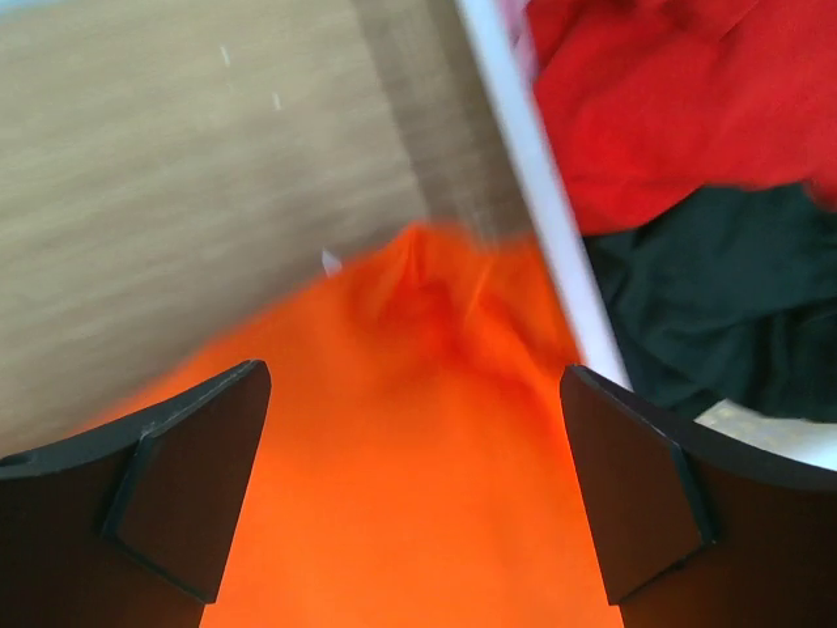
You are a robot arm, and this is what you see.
Operator: how far are the fingertips from the orange cloth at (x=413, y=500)?
Robot: 16.2 cm.
